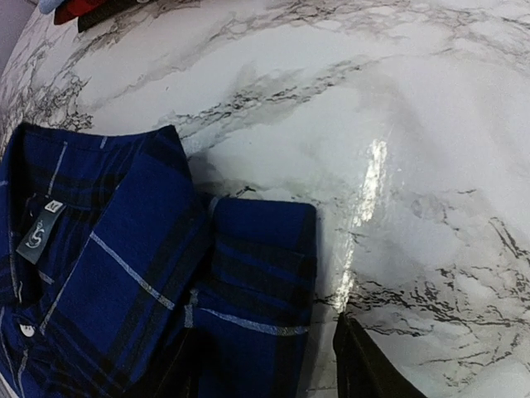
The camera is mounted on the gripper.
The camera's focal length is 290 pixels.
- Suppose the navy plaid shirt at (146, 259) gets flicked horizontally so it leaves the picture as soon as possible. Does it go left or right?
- left
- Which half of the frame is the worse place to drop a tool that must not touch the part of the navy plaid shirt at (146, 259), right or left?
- left
